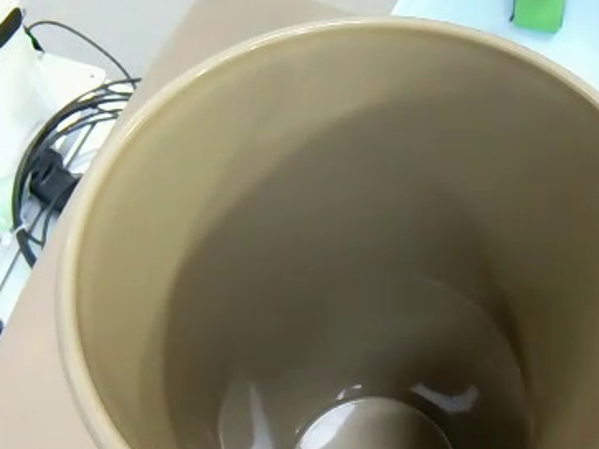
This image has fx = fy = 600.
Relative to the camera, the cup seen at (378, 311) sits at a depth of 157 mm.
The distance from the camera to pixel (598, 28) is 228 mm.
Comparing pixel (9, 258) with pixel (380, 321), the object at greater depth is pixel (9, 258).
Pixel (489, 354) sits 148 mm from the camera.
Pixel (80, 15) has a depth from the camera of 1708 mm.
